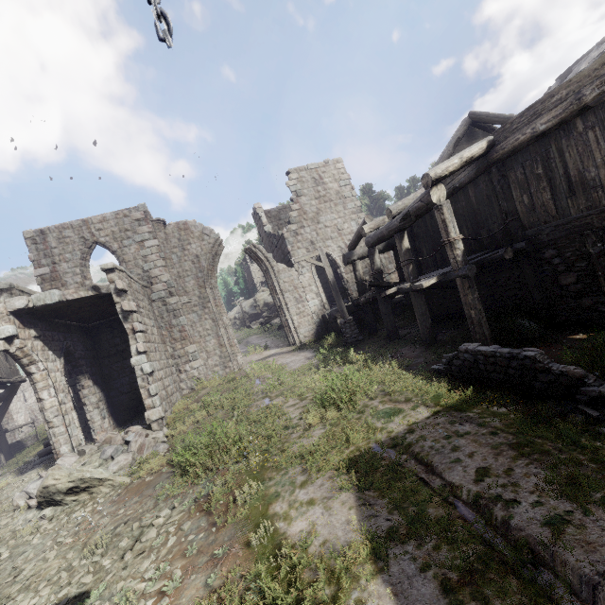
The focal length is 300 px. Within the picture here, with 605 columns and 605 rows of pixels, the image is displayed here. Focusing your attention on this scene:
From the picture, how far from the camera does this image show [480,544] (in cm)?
307

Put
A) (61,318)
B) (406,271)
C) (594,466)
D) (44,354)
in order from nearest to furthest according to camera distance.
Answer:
1. (594,466)
2. (406,271)
3. (44,354)
4. (61,318)

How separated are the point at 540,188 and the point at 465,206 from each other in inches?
95.6

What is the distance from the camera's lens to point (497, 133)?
8.23m

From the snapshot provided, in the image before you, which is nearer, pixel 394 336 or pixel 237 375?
pixel 394 336

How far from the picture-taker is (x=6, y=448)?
21.0m

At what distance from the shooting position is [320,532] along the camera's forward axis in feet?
12.8

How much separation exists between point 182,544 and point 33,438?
30719mm

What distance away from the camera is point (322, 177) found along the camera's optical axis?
67.3 ft

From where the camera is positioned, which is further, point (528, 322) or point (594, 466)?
point (528, 322)

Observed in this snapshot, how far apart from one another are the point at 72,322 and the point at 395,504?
1561cm

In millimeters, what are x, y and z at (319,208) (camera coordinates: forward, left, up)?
(20078, -1098, 6243)

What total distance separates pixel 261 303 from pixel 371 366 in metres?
43.3

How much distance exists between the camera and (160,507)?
6.04 metres

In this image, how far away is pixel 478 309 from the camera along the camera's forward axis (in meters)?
7.97

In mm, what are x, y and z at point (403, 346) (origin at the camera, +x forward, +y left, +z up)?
(11258, -3747, -1636)

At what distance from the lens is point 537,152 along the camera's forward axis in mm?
7504

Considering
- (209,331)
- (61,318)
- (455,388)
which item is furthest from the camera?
(209,331)

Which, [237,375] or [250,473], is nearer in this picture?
[250,473]

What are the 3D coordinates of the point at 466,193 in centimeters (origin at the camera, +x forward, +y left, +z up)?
(977, -529, 352)

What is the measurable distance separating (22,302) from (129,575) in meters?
9.78

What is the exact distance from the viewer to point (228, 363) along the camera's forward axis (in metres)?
17.2

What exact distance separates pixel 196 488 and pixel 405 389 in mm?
5046
